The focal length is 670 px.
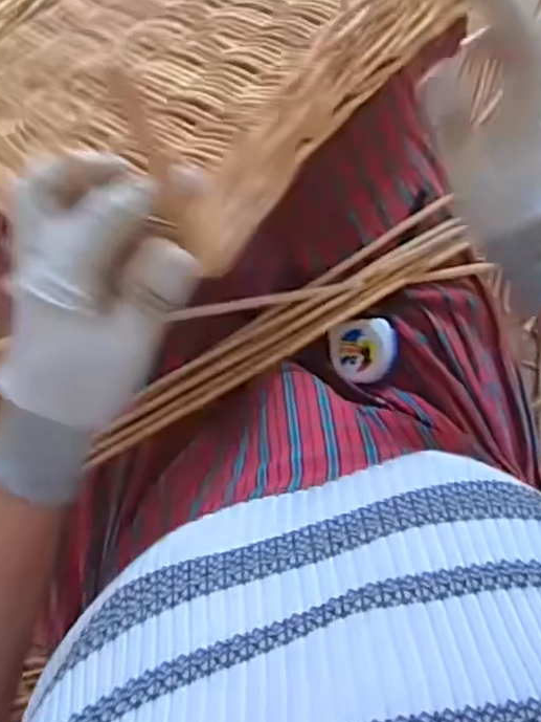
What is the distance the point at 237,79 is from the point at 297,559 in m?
0.355

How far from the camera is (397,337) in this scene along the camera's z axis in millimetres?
510

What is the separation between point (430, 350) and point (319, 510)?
0.241 meters

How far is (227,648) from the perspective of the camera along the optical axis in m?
0.263

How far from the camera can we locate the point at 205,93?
0.481 meters

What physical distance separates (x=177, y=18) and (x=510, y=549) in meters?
0.504

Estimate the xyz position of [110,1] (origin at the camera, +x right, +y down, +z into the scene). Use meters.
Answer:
(-0.141, -0.320, 0.594)

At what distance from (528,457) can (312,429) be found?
0.697 feet

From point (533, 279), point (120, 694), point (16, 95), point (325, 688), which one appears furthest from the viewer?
point (16, 95)

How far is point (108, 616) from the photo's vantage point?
294mm

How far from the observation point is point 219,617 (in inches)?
10.87

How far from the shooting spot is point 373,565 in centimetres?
27.5

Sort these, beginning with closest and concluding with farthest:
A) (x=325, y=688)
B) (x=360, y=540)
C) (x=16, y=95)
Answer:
(x=325, y=688)
(x=360, y=540)
(x=16, y=95)

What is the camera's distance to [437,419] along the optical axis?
50.6cm

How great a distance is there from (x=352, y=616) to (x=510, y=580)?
6.4 centimetres

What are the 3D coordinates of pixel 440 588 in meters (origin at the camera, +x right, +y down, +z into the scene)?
(0.067, 0.088, 0.260)

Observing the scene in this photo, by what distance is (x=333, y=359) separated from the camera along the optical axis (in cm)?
52.9

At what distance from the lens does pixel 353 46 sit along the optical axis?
0.417 metres

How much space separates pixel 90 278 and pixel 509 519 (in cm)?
22.8

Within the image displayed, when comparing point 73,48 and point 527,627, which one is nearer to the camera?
point 527,627

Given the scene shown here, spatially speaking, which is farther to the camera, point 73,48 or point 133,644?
point 73,48

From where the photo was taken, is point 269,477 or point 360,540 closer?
point 360,540

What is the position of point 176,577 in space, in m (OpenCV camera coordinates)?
(-0.039, 0.093, 0.298)
